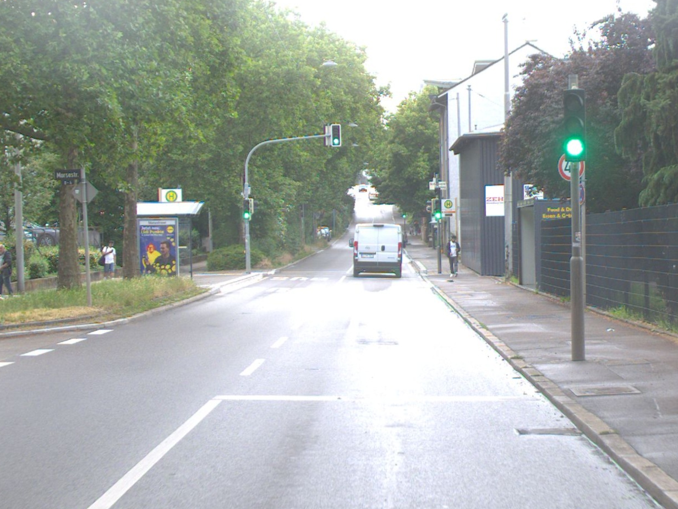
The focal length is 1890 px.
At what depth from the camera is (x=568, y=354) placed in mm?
23996

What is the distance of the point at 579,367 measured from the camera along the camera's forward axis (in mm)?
21664

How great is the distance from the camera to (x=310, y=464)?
13.2 m

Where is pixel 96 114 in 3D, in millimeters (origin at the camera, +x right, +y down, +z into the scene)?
(-4768, -2724, 37261)

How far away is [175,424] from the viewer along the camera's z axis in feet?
51.7

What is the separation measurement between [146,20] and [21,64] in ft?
11.1

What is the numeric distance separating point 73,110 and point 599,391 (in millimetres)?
23661

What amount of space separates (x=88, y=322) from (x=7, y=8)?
7327 mm

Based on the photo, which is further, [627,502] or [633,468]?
[633,468]

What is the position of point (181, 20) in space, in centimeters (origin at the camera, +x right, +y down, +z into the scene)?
(-351, -520, 4234)

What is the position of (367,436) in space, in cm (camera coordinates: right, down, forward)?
(23, 144, 1502)

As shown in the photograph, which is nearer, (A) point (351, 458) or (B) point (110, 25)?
(A) point (351, 458)

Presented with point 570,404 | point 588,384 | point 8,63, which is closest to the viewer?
point 570,404

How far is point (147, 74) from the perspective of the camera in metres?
38.2

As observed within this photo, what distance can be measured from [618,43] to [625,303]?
26.1 feet

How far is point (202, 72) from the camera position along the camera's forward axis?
48625mm

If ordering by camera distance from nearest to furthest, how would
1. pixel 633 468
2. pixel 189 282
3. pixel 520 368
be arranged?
pixel 633 468, pixel 520 368, pixel 189 282

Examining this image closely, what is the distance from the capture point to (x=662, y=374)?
2001 centimetres

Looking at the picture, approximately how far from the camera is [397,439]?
1478 centimetres

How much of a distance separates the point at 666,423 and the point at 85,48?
24.8m

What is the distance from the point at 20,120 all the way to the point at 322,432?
25254 millimetres

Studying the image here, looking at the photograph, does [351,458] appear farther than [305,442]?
No

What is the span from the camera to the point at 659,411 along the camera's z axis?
52.4 ft
